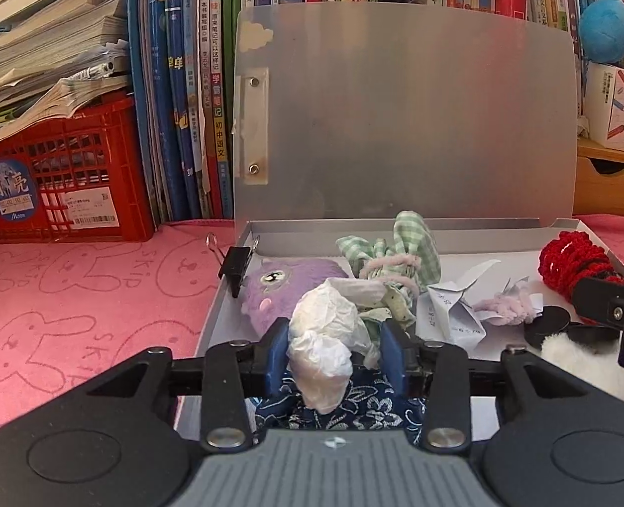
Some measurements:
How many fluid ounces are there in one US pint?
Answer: There are 16 US fluid ounces in one US pint.
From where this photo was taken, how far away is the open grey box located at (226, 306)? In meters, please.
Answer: 0.224 metres.
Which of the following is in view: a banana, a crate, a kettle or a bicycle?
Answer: Crate
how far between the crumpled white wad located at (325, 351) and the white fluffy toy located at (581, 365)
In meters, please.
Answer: 0.130 metres.
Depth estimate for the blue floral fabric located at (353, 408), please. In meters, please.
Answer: 0.144 metres.
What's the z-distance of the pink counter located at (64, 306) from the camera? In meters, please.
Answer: 0.253 metres.
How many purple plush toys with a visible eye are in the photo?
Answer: Only one
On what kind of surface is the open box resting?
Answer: The open box is resting on a pink surface decorated with rabbit outlines.
